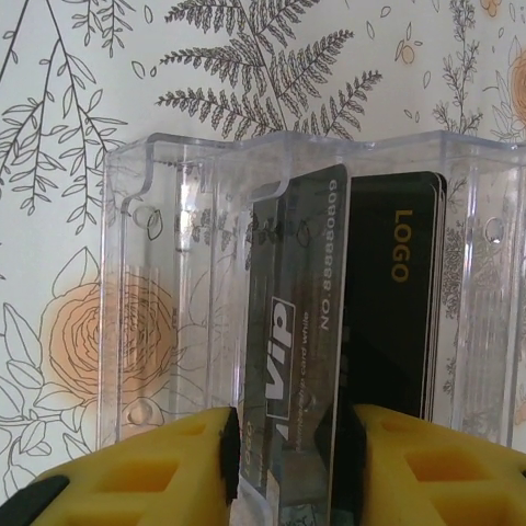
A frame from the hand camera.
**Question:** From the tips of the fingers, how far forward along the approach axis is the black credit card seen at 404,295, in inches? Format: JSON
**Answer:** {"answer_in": 0.5}

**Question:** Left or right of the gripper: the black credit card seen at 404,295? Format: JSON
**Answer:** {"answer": "right"}

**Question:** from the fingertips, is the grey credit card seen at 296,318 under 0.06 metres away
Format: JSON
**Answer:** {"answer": true}

